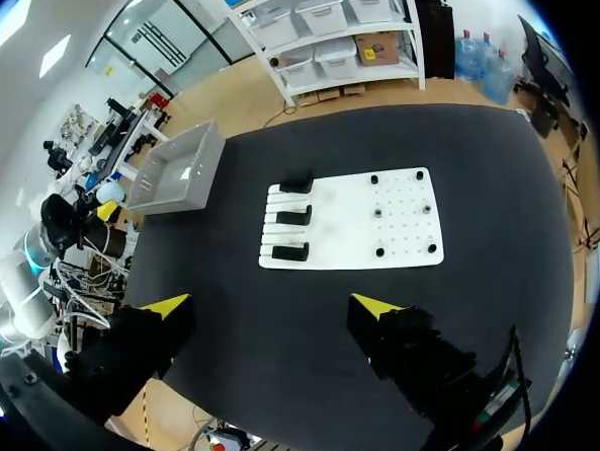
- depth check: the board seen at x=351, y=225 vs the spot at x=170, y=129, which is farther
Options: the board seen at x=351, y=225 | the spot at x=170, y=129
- the spot at x=170, y=129
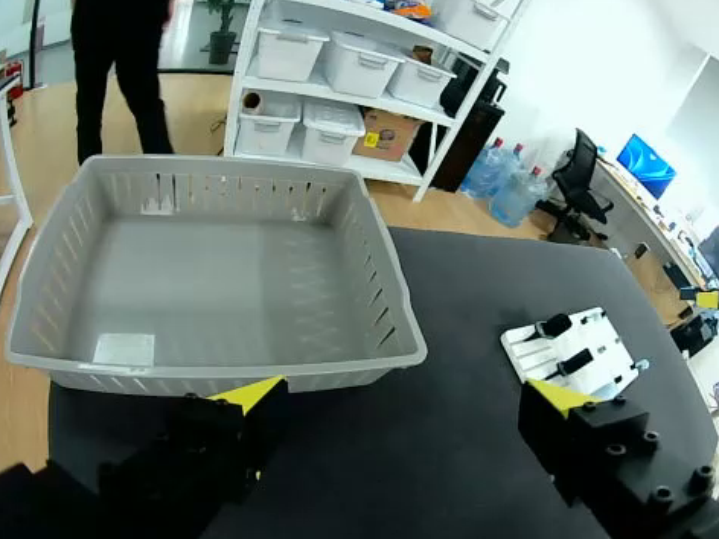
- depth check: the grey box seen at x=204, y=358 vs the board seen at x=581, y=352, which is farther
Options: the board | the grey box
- the board
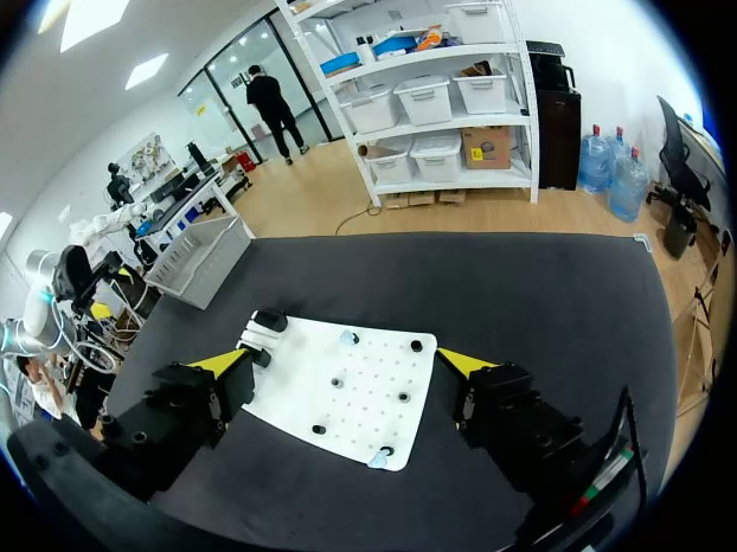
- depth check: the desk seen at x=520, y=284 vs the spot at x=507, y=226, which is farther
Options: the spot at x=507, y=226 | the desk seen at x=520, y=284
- the spot at x=507, y=226
